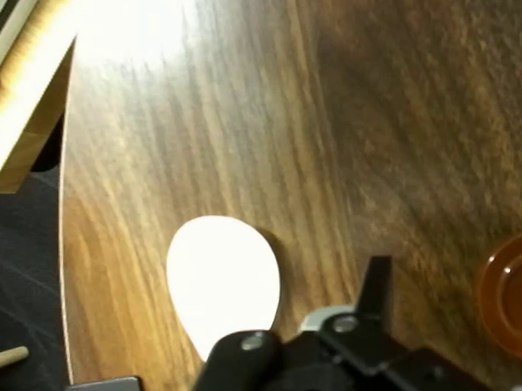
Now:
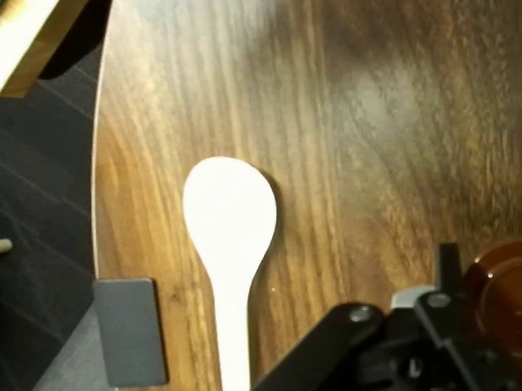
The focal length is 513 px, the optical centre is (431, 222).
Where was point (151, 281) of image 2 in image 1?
[136, 379]
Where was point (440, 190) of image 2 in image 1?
[475, 224]
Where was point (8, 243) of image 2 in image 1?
[24, 350]
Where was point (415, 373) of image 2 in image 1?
on the gripper
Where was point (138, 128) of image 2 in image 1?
[110, 194]
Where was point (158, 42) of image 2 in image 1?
[128, 93]
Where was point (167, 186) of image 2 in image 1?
[148, 260]
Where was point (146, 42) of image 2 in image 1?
[113, 95]
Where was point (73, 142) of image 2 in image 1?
hidden
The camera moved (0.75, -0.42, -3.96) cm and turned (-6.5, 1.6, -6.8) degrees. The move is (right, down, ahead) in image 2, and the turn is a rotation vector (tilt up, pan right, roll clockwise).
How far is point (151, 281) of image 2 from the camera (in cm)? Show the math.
Same point in image 1: (136, 379)
Lens distortion: small
With the camera's turn undone = (136, 379) rotated by (6.5, -1.6, 6.8) degrees = (111, 283)
Disparity in x = 111 - 151 = -40 px
Pixels from centre = 111 - 431 = -320 px
Depth = (focal length × move right - pixels from centre × move ahead) / disparity = (513 × 0.75 - (-320) × (-3.96)) / (-40) = (384.75 - 1267.2) / (-40) = -882.45 / (-40) = 22.1 cm
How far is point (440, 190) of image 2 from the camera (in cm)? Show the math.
Same point in image 1: (475, 224)
Lens distortion: small
With the camera's turn undone = (475, 224) rotated by (6.5, -1.6, 6.8) degrees = (464, 170)
Disparity in x = 464 - 440 = 24 px
Pixels from centre = 464 - 431 = 33 px
Depth = (focal length × move right - pixels from centre × move ahead) / disparity = (513 × 0.75 - 33 × (-3.96)) / 24 = (384.75 - (-130.68)) / 24 = 515.43 / 24 = 21.5 cm
